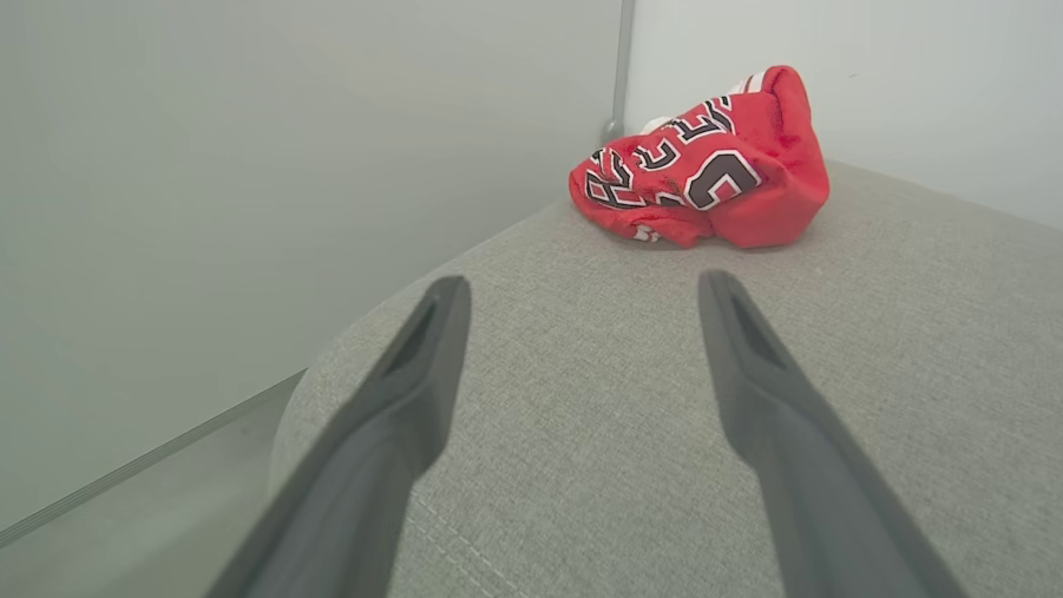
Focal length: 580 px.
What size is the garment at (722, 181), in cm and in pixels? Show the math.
Actual size: about 15.2 cm
Endpoints: (613, 233), (815, 138)
Size in the image = sqrt((815 - 613)^2 + (233 - 138)^2) = 223 px
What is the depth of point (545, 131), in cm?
80.4
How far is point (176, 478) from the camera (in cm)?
53.9
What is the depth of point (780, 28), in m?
0.75
